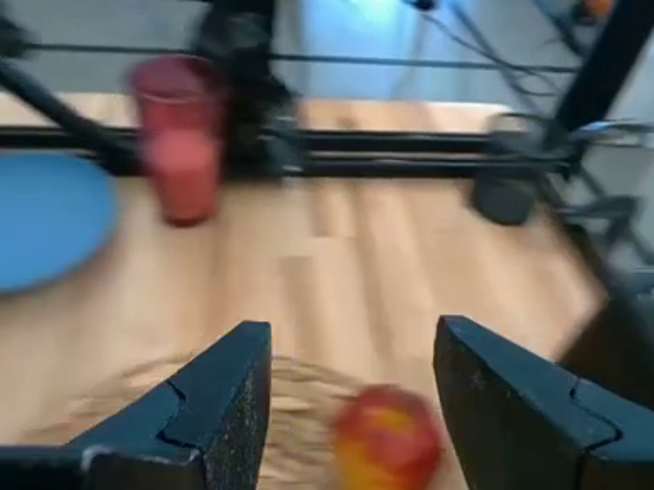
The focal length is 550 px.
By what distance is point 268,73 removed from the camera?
560 mm

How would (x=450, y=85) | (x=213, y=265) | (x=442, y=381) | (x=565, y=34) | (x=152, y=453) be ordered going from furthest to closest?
(x=565, y=34) > (x=450, y=85) > (x=213, y=265) > (x=442, y=381) > (x=152, y=453)

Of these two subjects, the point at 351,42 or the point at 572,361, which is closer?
the point at 572,361

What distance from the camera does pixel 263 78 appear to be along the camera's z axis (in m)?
0.560

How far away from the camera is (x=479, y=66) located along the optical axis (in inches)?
115.30

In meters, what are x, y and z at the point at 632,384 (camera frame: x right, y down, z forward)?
(0.169, 0.077, 0.306)

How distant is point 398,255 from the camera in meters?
0.583

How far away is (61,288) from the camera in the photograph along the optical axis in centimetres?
49.6

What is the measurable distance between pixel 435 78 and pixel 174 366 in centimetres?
260.8

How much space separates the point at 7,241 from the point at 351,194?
0.367 meters

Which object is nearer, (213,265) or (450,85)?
(213,265)

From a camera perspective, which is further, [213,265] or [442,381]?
[213,265]

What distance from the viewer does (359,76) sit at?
2.700 metres

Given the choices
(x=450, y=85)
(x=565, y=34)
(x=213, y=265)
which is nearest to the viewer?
(x=213, y=265)

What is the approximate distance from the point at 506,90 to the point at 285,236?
2.526 m

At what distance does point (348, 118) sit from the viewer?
75.4 centimetres

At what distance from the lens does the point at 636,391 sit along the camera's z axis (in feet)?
1.004

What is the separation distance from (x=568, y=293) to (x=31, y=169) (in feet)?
1.920

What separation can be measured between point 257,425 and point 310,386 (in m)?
0.368

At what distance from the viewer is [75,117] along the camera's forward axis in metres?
0.571

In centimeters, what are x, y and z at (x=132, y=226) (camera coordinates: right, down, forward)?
(-20.4, -1.9, 56.3)

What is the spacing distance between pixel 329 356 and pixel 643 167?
234.6 cm

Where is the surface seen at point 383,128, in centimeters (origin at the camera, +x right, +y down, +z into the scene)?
(7.6, -15.9, 74.7)
